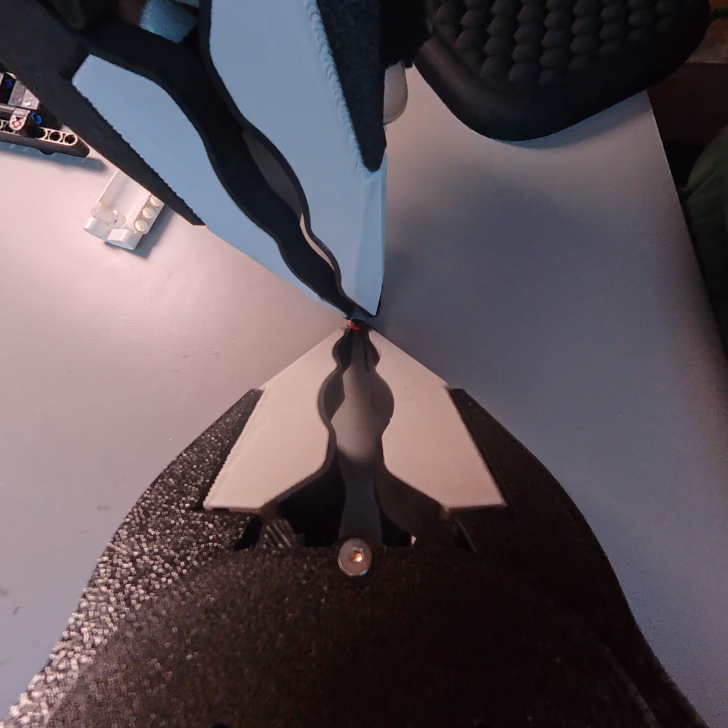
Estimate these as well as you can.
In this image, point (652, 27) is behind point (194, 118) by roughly 11 cm.
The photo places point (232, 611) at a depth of 5 cm.
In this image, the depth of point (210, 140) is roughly 8 cm.
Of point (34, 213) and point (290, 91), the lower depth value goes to point (290, 91).
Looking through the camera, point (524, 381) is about 15 cm away.
